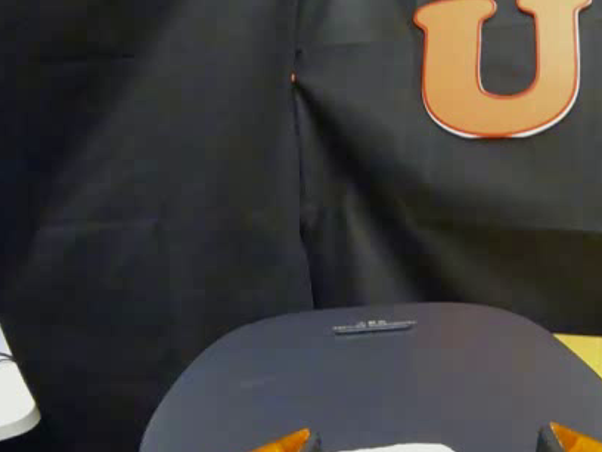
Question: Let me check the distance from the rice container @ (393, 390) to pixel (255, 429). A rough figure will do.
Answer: 58 millimeters

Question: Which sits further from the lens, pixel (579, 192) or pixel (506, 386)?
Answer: pixel (579, 192)

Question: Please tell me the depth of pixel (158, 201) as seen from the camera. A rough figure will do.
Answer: 826 millimeters

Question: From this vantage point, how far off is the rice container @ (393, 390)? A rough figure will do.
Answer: 176 millimeters

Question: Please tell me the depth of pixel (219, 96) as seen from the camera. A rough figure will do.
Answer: 835 millimeters

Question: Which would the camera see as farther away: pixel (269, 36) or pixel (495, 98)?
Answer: pixel (269, 36)

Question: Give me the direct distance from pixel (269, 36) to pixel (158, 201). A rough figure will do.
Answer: 402 millimeters

